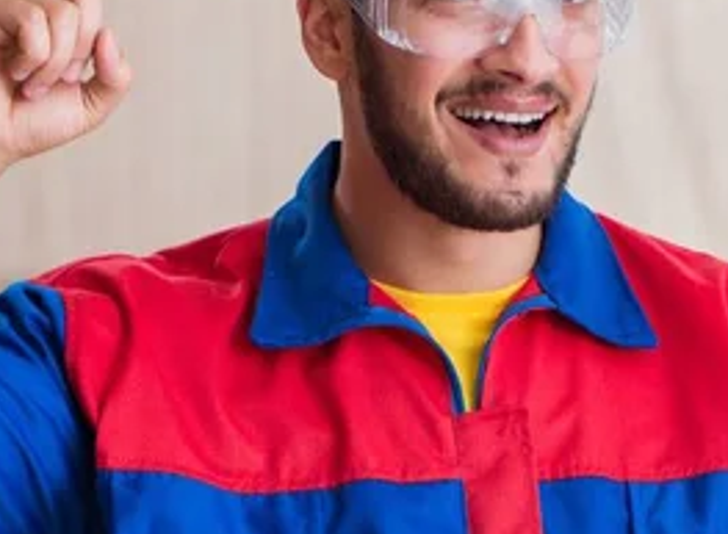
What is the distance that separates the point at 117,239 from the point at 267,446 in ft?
13.4

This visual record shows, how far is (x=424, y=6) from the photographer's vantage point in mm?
1909

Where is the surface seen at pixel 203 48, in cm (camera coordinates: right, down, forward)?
(-39, -53, 592)

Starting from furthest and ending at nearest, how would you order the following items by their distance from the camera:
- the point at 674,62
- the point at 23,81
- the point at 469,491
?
the point at 674,62 > the point at 469,491 > the point at 23,81

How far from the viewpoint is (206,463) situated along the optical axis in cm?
184

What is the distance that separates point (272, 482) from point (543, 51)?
390 mm

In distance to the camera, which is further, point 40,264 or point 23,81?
point 40,264

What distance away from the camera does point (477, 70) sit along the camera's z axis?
1.88 m

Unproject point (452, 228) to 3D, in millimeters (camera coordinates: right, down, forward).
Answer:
(71, -31, 1937)

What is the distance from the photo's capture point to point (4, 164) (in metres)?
1.57

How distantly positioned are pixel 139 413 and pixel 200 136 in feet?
13.4

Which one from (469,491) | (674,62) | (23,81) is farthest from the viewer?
(674,62)

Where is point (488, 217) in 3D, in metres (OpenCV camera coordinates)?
(0.10, -0.04, 1.88)

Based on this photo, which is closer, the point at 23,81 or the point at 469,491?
the point at 23,81

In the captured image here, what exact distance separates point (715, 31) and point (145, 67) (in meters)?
1.38

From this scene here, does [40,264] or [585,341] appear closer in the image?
[585,341]

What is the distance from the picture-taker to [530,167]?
1870 millimetres

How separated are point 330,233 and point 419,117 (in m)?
0.13

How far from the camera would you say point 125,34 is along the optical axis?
5.90 m

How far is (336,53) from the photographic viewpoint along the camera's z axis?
2054mm

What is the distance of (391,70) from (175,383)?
30 cm

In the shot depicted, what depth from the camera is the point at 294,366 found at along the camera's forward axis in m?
1.89

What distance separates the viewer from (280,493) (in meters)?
1.84
